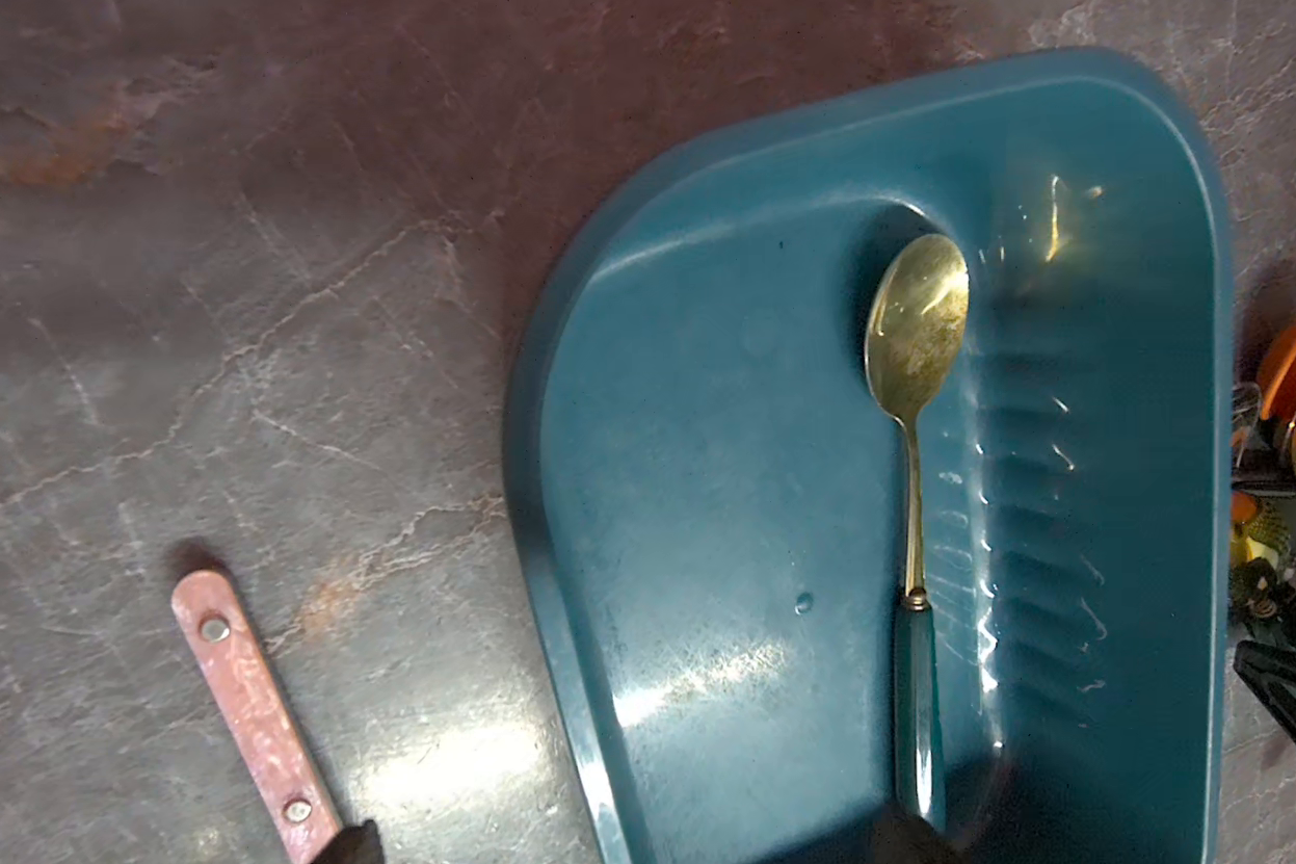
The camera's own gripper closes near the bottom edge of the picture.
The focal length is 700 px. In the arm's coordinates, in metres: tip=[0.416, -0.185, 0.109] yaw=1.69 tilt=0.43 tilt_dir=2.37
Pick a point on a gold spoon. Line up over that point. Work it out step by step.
Gold spoon: pixel (914, 336)
Spot straight below the gripper: (510, 595)
Offset right in the image ≈ 0.114 m
Offset up in the image ≈ 0.060 m
Image right, in the arm's axes = (cos(yaw), sin(yaw)) = (cos(1.69), sin(1.69)) = (-0.119, 0.993)
Image up, in the arm's axes = (-sin(yaw), cos(yaw)) = (-0.993, -0.119)
Move = offset right * image right + offset up * image up = 0.114 * (-0.119, 0.993) + 0.060 * (-0.993, -0.119) = (-0.073, 0.106) m
Goal = tip + move = (0.416, -0.185) + (-0.073, 0.106) = (0.343, -0.079) m
Distance to move = sqrt((-0.073)^2 + 0.106^2) = 0.129 m
Lined up already (within 0.02 m)? 0.129 >= 0.02, so no
